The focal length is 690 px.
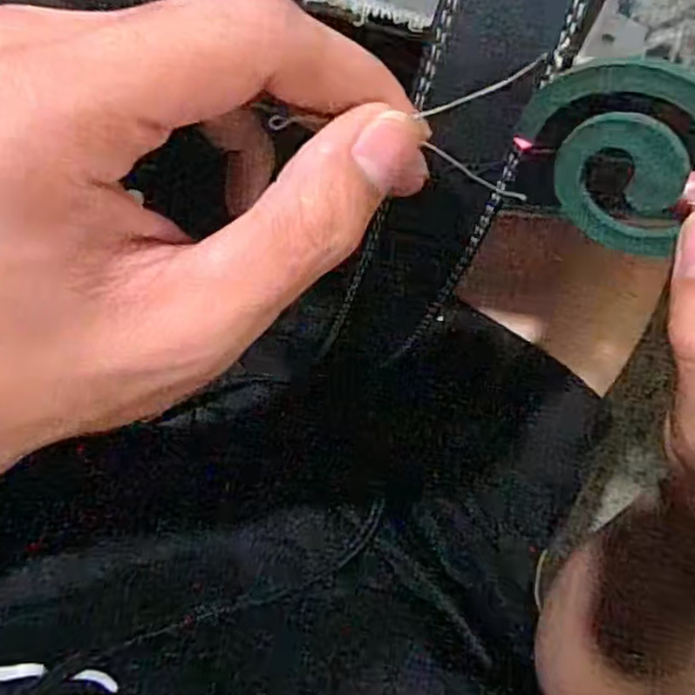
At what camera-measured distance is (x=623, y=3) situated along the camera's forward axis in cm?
16.2

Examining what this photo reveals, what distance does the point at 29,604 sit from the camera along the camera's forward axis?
300mm

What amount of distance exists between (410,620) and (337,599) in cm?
4.2

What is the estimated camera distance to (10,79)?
11.0 centimetres

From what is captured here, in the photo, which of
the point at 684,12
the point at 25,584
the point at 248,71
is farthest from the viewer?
the point at 25,584

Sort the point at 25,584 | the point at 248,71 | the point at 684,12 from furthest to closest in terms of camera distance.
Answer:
the point at 25,584
the point at 684,12
the point at 248,71

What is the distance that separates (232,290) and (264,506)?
0.252 metres

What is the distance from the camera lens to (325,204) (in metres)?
0.135

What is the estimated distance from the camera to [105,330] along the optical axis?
0.138 m

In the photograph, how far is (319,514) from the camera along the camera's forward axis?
38.2cm

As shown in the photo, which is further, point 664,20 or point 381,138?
point 664,20

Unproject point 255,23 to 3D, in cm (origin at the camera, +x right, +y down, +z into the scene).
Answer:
(-1.6, -5.7, 12.0)

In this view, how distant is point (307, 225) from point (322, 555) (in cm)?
27.9

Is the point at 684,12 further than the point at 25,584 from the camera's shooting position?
No

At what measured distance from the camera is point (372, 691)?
1.196 feet

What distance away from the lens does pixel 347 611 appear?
37.6 centimetres

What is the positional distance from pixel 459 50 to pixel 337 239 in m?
0.062

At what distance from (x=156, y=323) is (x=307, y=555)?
0.865 ft

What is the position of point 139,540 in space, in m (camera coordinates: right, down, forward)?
(-0.099, 0.092, 0.338)

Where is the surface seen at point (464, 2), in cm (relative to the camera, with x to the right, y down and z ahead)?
(2.7, -8.0, 15.7)

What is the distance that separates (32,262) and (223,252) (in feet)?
0.113

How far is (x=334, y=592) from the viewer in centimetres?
37.6
